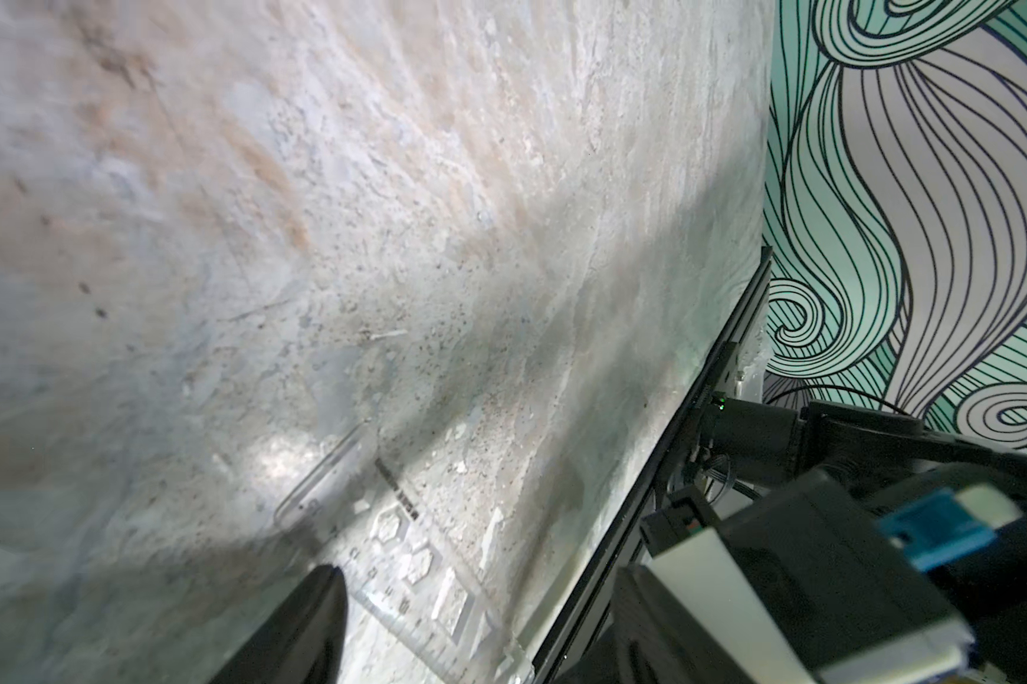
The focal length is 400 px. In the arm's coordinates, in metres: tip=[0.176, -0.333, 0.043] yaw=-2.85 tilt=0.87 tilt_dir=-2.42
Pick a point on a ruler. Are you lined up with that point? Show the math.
Ruler: at (364, 524)
Where the gripper would land if it went straight down: (393, 527)
Gap right in the picture: about -0.010 m
Gap up in the picture: about 0.006 m
Picture right, in the arm's axes = (cos(yaw), sin(yaw)) = (cos(-2.85), sin(-2.85)) = (-0.958, -0.287)
Picture up, in the arm's axes = (-sin(yaw), cos(yaw)) = (0.287, -0.958)
Move = gap right * picture right + gap up * picture up = -0.010 * (-0.958, -0.287) + 0.006 * (0.287, -0.958) = (0.011, -0.003) m
Goal = tip + move = (0.176, -0.333) + (0.011, -0.003) = (0.187, -0.336) m
Distance to move = sqrt(0.011^2 + (-0.003)^2) = 0.011 m
Lined up (within 0.02 m)? 0.011 < 0.02, so yes
